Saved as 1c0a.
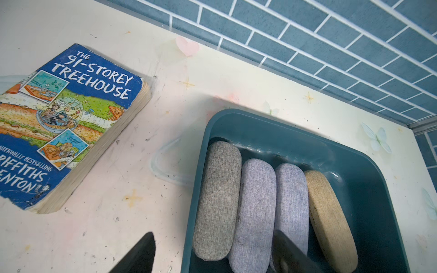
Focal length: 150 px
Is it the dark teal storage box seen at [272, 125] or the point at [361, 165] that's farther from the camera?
The point at [361, 165]

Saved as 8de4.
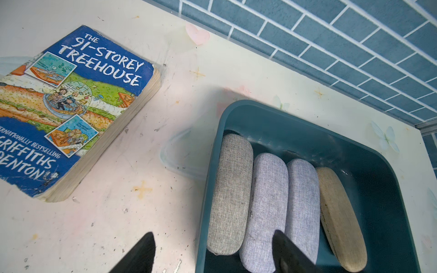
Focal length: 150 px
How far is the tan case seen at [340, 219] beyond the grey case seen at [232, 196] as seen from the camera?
Approximately 4.3 cm

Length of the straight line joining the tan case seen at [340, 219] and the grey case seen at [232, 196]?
Approximately 19.6 cm

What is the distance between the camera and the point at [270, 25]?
Approximately 34.2 cm

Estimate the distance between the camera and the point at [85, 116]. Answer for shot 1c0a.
Approximately 20.5 cm

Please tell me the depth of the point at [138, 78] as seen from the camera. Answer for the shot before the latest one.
Approximately 23.1 cm

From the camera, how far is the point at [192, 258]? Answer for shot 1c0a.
Approximately 21.0 cm

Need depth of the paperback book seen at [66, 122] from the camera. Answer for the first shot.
Approximately 19.7 cm

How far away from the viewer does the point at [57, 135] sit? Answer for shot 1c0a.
Approximately 18.9 cm

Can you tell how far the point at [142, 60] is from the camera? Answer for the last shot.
Approximately 22.4 cm

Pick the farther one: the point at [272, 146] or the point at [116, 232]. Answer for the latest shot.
The point at [272, 146]

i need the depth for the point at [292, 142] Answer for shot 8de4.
Approximately 28.8 cm

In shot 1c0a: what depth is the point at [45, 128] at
Approximately 18.9 cm

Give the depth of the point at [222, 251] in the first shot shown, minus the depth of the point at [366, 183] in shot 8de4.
-10.4 cm

